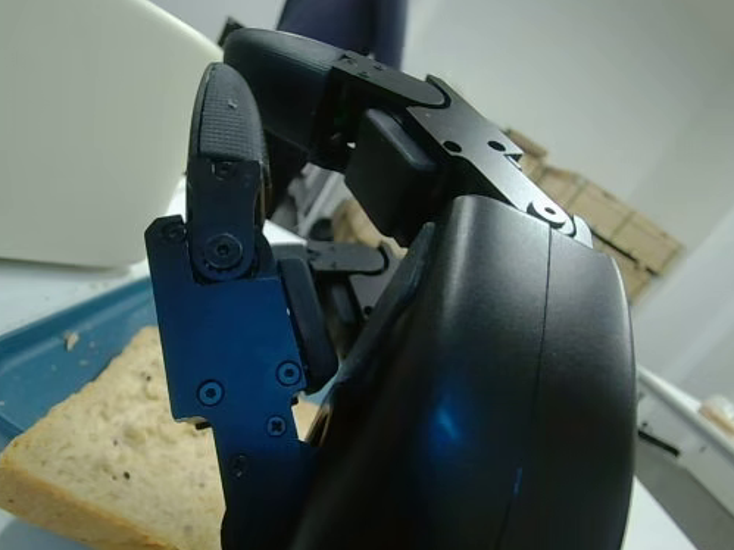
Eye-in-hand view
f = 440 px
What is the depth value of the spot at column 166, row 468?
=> around 15.8 centimeters
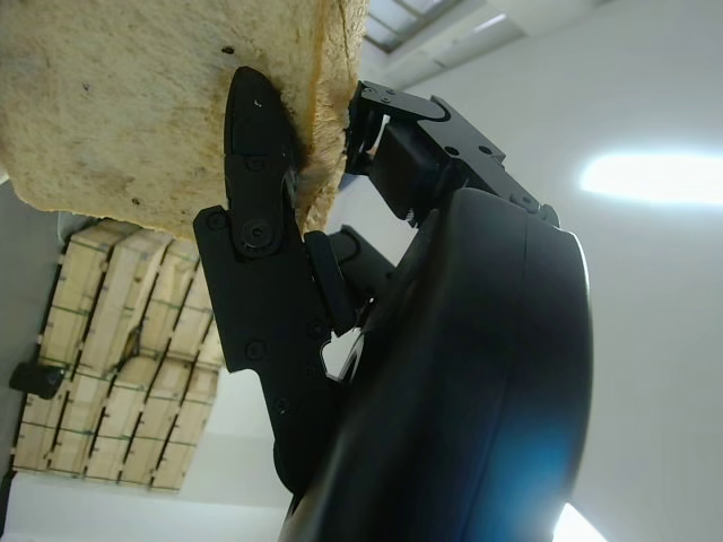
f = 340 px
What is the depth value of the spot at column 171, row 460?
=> around 314.0 centimeters
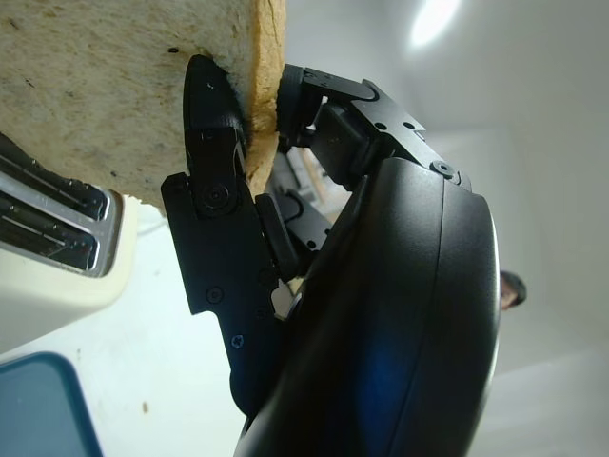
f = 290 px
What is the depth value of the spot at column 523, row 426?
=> around 301.4 centimeters
